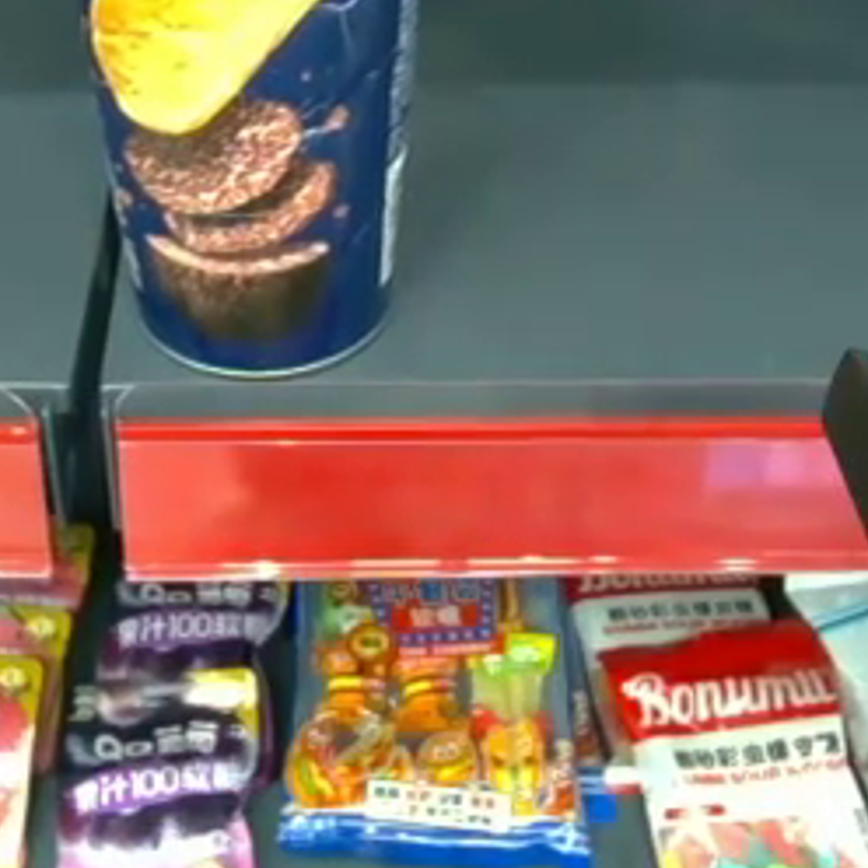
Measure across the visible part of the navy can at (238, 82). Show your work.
Real span ≈ 6.3 cm
Endpoints: (99, 82), (407, 82)
Span in the image = 407 - 99 = 308 px
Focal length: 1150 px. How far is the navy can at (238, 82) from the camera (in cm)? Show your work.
Depth = focal length * real span / span in the image = 1150 * 6.3 / 308 = 23.5 cm
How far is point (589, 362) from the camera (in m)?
0.278
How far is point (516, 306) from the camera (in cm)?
29.5
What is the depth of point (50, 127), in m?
0.360
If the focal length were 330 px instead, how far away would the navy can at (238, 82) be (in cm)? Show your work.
Depth = focal length * real span / span in the image = 330 * 6.3 / 308 = 6.8 cm
